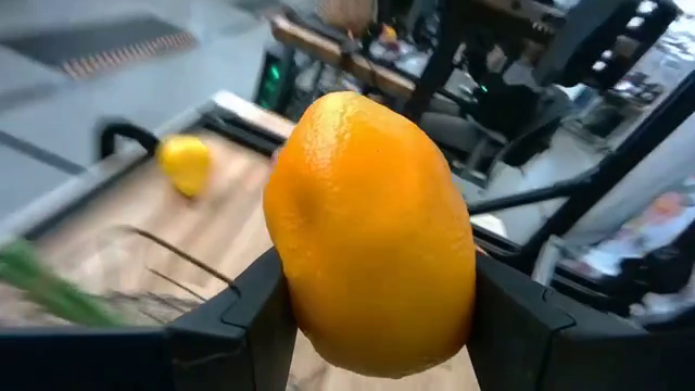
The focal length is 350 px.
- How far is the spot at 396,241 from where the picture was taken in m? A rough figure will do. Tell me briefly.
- Approximately 0.08 m.
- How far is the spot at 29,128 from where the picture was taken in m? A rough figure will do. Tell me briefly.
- Approximately 1.65 m.
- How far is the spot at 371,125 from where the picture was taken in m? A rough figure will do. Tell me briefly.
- Approximately 0.08 m.
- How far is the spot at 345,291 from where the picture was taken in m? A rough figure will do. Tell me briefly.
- Approximately 0.08 m.
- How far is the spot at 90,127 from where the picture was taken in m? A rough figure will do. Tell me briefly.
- Approximately 1.82 m.
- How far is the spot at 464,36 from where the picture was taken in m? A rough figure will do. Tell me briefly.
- Approximately 0.27 m.
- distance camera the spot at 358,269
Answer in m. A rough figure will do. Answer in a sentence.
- The depth is 0.08 m.
